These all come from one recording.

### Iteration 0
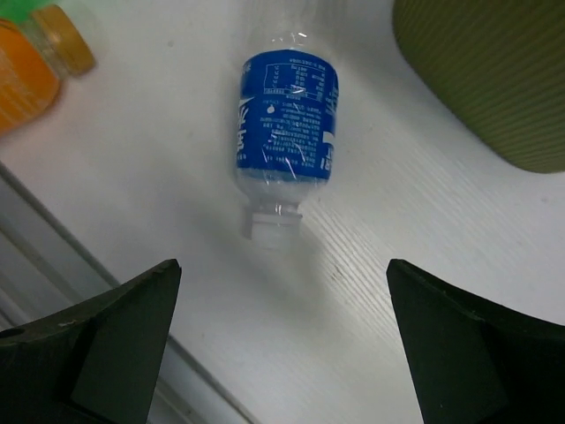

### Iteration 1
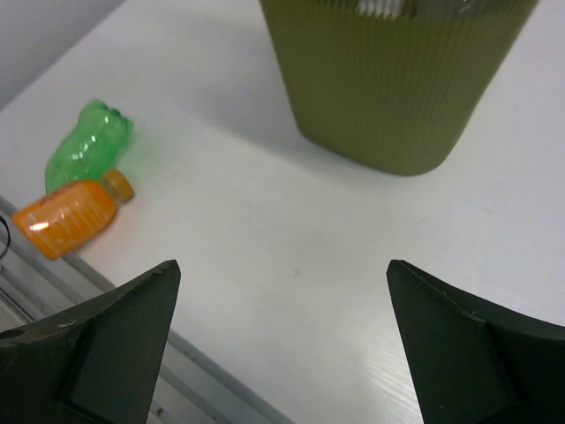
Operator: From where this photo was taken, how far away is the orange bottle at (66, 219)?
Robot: 36.5 centimetres.
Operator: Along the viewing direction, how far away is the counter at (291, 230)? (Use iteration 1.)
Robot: 37.3 centimetres.
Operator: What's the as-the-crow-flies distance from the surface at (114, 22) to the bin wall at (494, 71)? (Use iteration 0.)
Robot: 25.1 centimetres.
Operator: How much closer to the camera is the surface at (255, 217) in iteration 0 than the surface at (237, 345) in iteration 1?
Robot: 11.5 centimetres.
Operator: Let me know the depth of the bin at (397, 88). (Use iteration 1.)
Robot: 25.6 centimetres.
